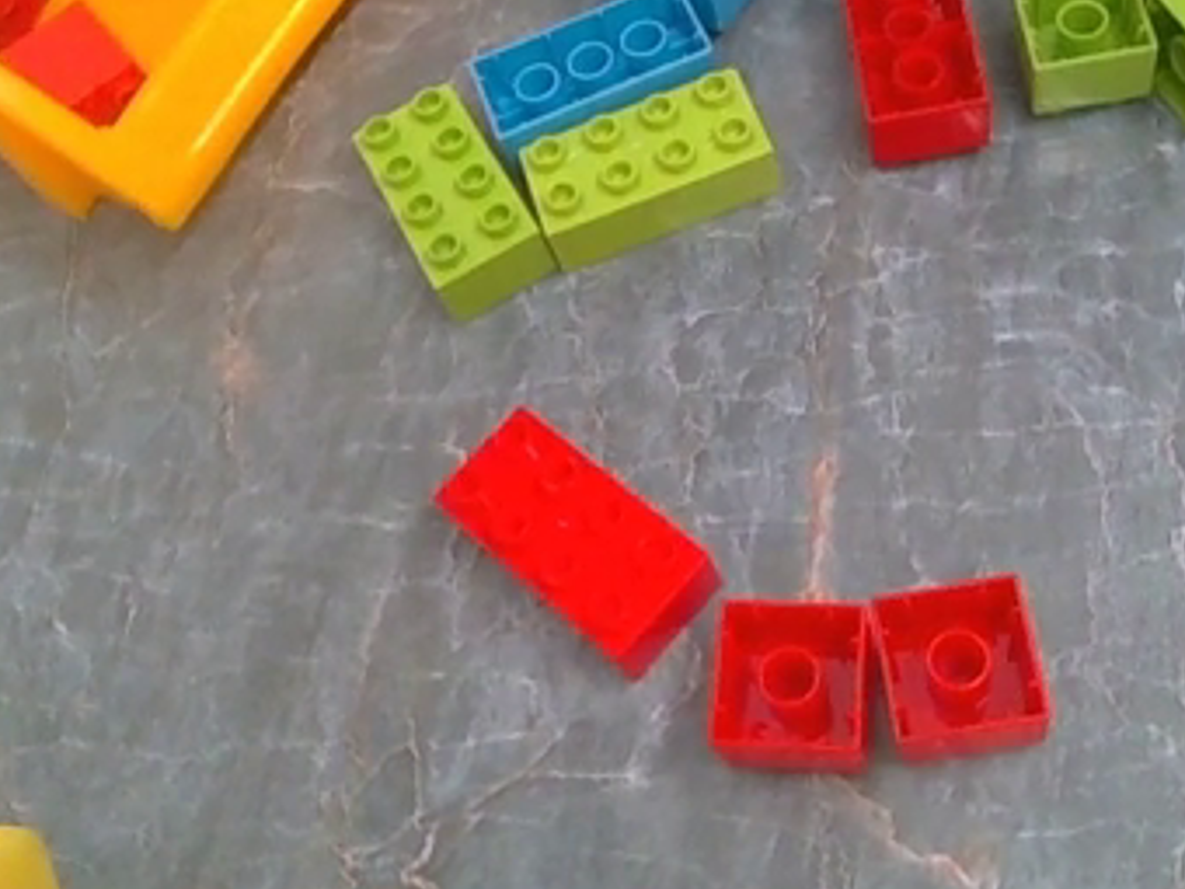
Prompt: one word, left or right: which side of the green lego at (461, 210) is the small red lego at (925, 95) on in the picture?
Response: right

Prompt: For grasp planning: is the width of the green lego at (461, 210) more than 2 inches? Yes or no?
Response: No

